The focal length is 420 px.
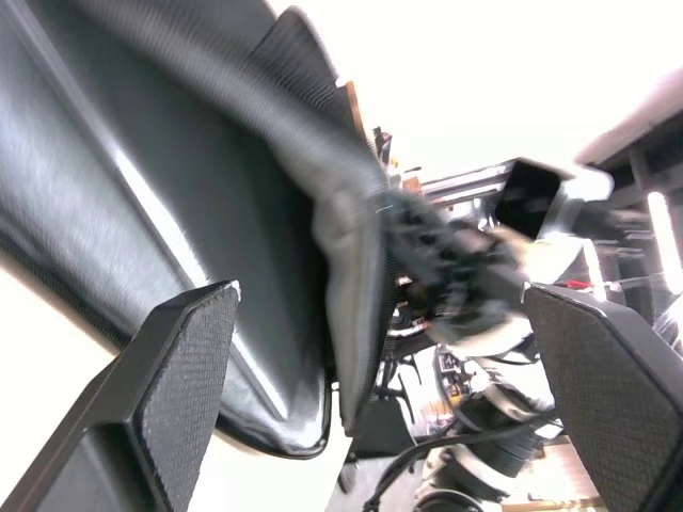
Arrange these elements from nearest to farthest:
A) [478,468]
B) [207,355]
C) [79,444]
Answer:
[79,444] → [207,355] → [478,468]

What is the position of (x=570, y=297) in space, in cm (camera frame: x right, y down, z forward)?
(4.8, 0.9, 8.8)

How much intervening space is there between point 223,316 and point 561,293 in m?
0.078

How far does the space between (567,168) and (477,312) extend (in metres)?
0.094

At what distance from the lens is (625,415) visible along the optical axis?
0.067 metres

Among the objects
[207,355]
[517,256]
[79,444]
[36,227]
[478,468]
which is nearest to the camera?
[79,444]

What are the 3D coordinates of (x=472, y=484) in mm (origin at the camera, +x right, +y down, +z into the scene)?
(100, 176, 316)

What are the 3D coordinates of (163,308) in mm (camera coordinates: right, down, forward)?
(-34, 10, 79)

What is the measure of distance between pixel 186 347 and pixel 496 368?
0.247 metres

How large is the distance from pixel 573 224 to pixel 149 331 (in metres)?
0.228

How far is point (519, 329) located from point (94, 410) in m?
0.225

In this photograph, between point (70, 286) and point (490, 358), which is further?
point (490, 358)

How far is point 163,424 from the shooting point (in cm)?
6.5

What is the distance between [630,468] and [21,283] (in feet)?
0.542

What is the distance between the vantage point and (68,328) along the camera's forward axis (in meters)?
0.144

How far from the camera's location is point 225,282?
4.37 inches

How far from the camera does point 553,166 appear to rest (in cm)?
22.7

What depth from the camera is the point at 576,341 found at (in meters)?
0.082

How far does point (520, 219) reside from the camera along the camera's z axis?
0.240 meters

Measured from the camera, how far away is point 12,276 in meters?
0.130

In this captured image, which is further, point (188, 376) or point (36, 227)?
point (36, 227)

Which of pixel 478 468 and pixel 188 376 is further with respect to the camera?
pixel 478 468

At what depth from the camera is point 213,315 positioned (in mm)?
92
